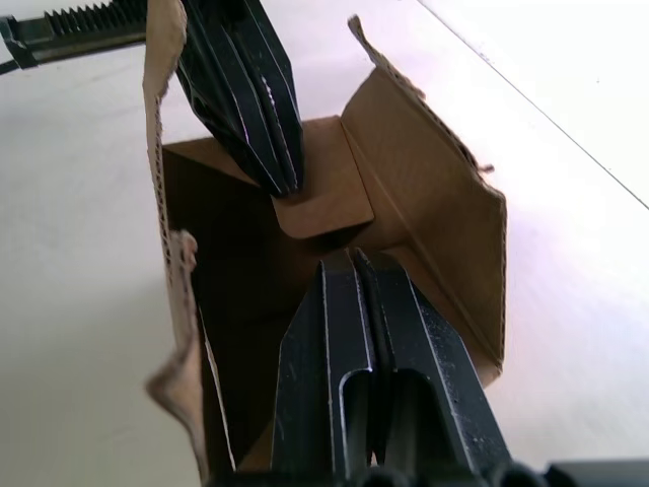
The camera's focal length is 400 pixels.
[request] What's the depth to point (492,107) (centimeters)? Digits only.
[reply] 23
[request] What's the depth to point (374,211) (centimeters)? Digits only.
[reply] 13
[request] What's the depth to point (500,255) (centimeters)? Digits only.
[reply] 8
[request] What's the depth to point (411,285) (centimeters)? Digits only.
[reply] 7
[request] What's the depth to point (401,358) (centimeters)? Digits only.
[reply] 6
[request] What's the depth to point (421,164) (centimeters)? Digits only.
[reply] 11
